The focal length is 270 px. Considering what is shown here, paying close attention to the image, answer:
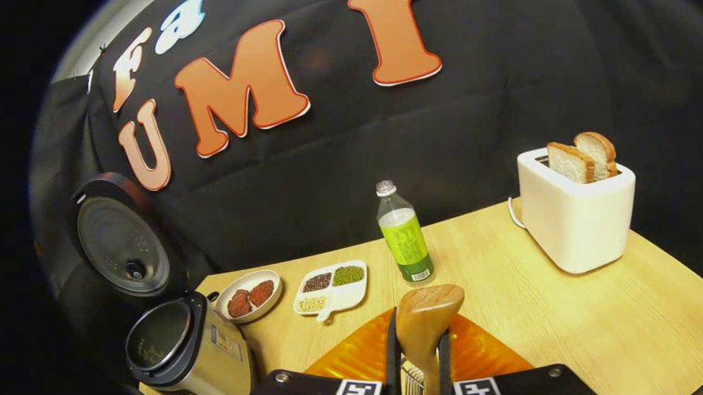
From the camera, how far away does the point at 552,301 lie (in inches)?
10.01

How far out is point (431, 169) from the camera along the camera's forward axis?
62.2 cm

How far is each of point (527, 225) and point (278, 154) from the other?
1.957ft

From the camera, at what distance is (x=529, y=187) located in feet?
1.19

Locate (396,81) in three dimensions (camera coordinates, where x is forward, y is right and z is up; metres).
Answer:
(0.546, 0.092, 0.302)

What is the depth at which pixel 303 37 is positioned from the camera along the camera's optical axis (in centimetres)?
51.9

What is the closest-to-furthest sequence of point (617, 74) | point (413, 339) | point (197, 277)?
point (413, 339) → point (617, 74) → point (197, 277)

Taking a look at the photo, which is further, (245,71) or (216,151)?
(216,151)

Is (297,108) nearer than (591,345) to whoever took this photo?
No

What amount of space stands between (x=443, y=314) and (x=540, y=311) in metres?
0.28

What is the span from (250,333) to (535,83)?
929 mm

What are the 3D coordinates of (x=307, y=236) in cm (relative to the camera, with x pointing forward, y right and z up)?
(74.3, -12.8, -12.4)

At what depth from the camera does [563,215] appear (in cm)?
25.8

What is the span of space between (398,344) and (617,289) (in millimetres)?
344

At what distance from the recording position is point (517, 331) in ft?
0.80

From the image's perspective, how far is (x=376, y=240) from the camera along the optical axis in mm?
725

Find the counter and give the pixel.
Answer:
(626, 318)

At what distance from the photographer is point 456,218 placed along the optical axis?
24.52 inches
